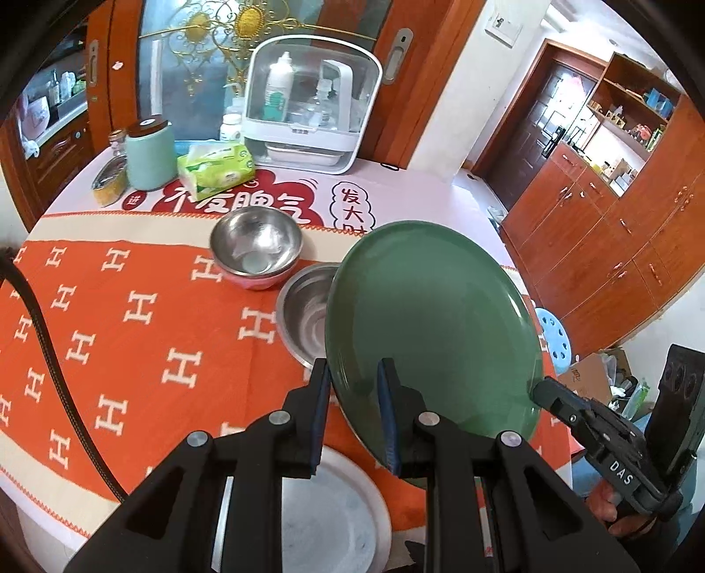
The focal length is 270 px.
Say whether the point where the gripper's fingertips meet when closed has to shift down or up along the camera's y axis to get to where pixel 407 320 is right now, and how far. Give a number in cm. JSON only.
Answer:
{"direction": "up", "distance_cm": 2.3}

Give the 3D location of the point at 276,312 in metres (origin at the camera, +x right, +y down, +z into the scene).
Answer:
(-0.079, 0.014, 0.285)

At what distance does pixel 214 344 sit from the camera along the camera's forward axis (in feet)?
0.949

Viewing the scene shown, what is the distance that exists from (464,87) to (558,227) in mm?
1523

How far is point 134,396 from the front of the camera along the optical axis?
0.725 ft

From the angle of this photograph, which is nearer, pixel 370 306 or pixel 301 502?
pixel 370 306

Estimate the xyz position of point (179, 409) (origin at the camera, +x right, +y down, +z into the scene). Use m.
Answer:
(-0.186, 0.120, 0.235)

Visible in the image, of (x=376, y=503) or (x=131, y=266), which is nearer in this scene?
(x=376, y=503)

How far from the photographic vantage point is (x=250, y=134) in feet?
1.420

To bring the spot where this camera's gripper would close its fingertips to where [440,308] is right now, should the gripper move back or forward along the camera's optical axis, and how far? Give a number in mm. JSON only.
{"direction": "forward", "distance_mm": 26}

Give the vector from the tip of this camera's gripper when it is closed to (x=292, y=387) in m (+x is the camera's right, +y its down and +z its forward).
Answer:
(-0.065, 0.064, 0.160)

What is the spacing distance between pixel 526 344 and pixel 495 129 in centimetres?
326.4

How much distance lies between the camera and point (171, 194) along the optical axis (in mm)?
402

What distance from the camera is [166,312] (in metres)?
0.289

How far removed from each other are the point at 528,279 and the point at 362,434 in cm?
210.8

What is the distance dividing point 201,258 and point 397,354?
1.084ft

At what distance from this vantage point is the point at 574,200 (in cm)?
127.1

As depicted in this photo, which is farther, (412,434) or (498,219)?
(498,219)

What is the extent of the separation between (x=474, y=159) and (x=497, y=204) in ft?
2.328

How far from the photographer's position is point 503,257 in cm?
56.7

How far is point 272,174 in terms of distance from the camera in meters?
0.503

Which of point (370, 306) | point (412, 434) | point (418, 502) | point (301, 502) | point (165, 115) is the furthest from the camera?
point (165, 115)

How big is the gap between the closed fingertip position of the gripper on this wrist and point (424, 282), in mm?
69

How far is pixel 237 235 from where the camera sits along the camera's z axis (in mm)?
324

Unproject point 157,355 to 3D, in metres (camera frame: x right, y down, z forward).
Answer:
(-0.228, 0.067, 0.257)

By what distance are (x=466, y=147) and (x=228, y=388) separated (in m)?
0.773

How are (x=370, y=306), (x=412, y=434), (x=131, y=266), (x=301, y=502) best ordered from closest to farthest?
1. (x=412, y=434)
2. (x=370, y=306)
3. (x=301, y=502)
4. (x=131, y=266)
